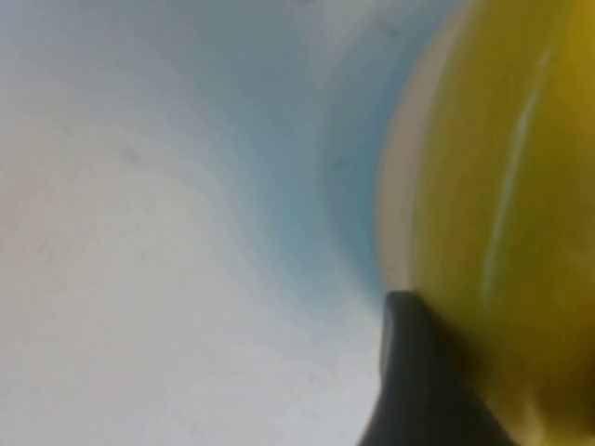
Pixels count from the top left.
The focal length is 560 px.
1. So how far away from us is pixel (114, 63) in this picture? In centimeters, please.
19.8
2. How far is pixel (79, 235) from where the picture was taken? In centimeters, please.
20.2
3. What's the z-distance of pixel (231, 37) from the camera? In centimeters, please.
19.9
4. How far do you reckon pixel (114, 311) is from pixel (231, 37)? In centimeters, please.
10.6
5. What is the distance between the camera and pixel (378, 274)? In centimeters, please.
20.9
